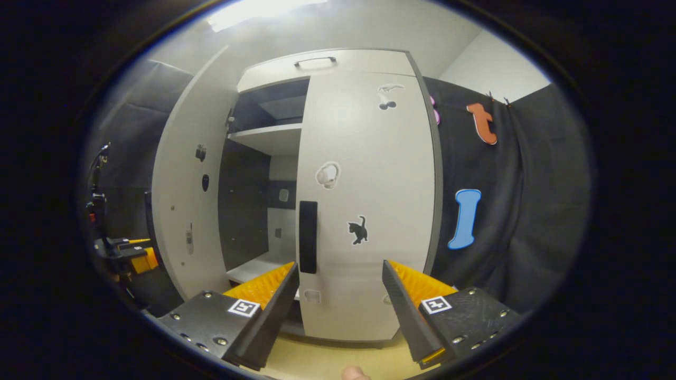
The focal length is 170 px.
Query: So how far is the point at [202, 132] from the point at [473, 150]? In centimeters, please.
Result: Estimated: 99.4 cm.
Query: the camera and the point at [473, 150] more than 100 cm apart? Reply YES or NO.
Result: NO
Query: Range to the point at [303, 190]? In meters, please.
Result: Approximately 0.292 m.
